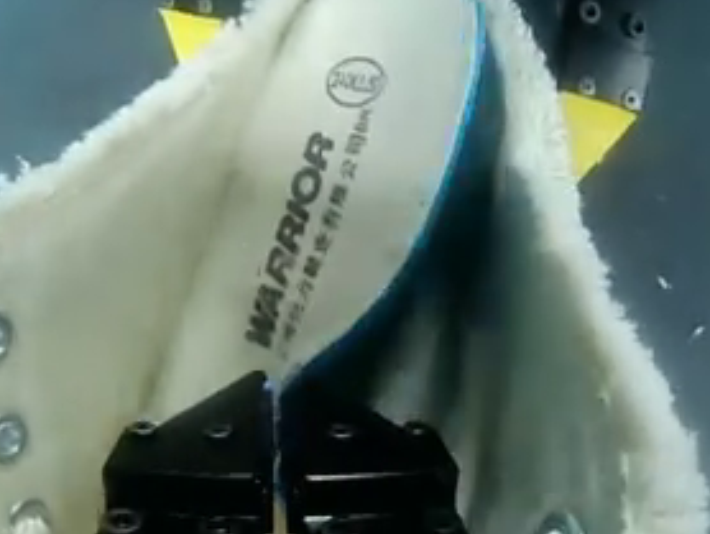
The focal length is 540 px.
**Question:** How far into the scene is point (660, 62), counting from the camera? No need to be exact.
**Answer:** 0.14 metres

**Question:** Depth reading at point (182, 438)? No need to be exact.
**Answer:** 0.09 metres

**Question:** Please determine how far apart point (47, 29) and point (49, 118) are. No need to be exact.
**Answer:** 0.05 metres

**Question:** quick check: point (47, 29) or point (701, 307) closer to cam?
**Answer:** point (701, 307)

**Question:** Taking 0.093 metres as the threshold, is point (604, 126) beyond it from the camera? (Y/N)
**Answer:** Y

**Question:** Work out whether point (49, 118) or point (708, 412) is the more distant one.
**Answer:** point (49, 118)

